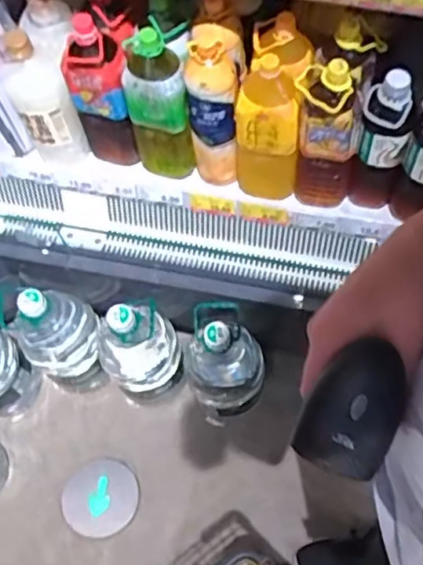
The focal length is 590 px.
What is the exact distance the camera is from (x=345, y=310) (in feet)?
1.317

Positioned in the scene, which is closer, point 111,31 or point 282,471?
point 111,31

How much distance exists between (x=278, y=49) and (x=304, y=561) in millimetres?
1054

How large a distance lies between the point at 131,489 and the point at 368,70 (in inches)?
41.40

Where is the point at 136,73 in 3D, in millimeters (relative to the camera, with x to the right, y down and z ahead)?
(-122, -350, 1078)

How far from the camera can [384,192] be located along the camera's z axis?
120.1cm

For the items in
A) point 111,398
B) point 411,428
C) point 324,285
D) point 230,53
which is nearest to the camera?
point 411,428

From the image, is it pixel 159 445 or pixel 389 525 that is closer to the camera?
pixel 389 525

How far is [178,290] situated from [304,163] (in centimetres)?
37.3

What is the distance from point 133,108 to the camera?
1.147m

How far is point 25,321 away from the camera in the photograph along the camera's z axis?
4.222 feet

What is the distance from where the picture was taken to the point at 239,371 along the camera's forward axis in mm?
1274

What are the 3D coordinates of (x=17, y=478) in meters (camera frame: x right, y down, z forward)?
(-0.471, 0.482, 1.457)

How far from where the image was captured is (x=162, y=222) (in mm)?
1328

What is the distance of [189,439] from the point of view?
1.475m

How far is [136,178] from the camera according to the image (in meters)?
1.329

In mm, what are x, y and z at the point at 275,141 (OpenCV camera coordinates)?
(119, -248, 1098)

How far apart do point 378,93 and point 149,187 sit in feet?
1.735

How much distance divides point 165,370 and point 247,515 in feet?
1.324

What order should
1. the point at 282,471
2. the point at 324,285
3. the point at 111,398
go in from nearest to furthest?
the point at 324,285, the point at 282,471, the point at 111,398

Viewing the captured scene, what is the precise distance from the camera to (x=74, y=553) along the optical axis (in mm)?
1359

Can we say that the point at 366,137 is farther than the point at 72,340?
No

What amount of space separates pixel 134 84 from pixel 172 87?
0.068 meters
